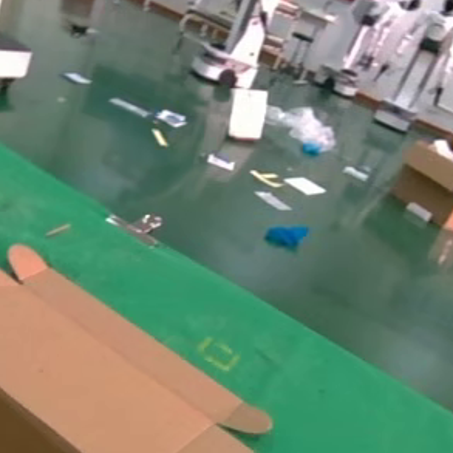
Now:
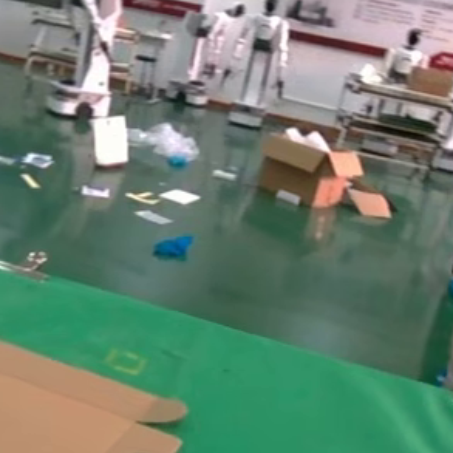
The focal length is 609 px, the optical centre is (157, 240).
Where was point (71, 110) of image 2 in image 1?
[215, 75]
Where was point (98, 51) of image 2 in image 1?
[256, 21]
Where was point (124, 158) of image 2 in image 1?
[257, 134]
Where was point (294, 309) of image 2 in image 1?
[397, 331]
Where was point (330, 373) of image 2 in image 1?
[436, 425]
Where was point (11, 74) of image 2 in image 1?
[165, 28]
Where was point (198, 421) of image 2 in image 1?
[282, 440]
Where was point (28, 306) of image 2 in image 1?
[132, 270]
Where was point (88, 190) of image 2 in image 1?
[214, 159]
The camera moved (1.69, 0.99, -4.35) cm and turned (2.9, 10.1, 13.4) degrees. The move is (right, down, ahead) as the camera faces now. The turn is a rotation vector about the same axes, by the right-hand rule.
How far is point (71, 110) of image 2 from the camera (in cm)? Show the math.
In image 1: (215, 75)
Lens distortion: small
Without the rotation = (215, 75) rotated by (-2.9, -10.1, -13.4) degrees = (72, 110)
Shift in x = 72 - 71 = 1 px, too small to triangulate
Depth ≈ 536.7 cm
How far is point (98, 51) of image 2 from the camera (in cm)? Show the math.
In image 1: (256, 21)
Lens distortion: small
Without the rotation = (256, 21) rotated by (-2.9, -10.1, -13.4) degrees = (99, 52)
Shift in x = 99 - 98 = 1 px, too small to triangulate
Depth ≈ 519.9 cm
